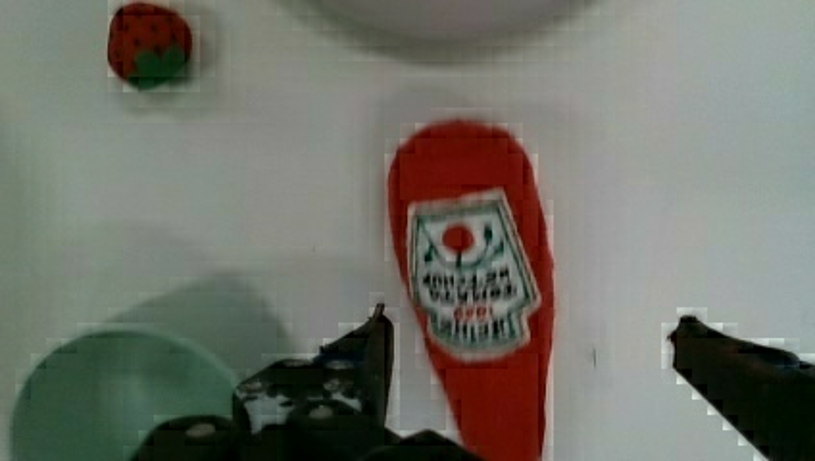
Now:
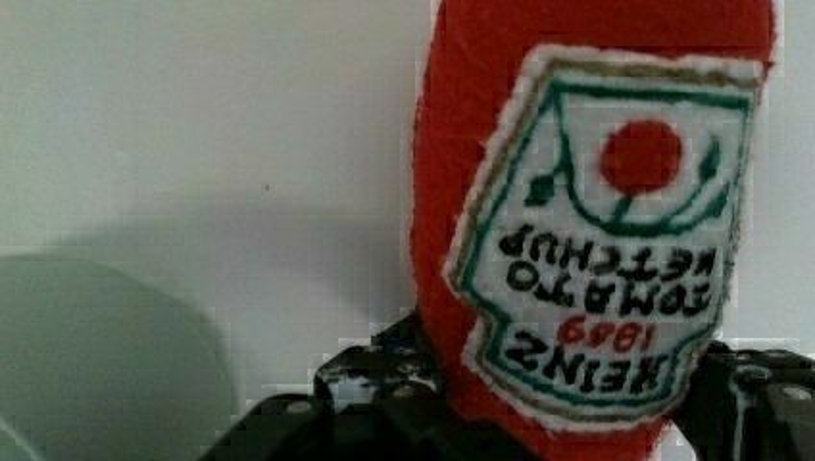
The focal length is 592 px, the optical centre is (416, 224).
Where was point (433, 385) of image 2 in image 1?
on the gripper
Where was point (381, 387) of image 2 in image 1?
on the gripper
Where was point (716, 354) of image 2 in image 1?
on the gripper
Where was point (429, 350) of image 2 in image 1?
on the gripper
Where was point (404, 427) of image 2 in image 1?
on the gripper
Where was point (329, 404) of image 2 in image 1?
on the gripper
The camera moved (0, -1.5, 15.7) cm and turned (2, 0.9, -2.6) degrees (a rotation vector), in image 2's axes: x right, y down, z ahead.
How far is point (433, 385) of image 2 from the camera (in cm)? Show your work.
Same point in image 1: it moves with the camera, so can't triangulate
Estimated depth ≈ 11.5 cm
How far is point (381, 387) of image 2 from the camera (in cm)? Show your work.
Same point in image 1: it moves with the camera, so can't triangulate
Estimated depth ≈ 11.3 cm
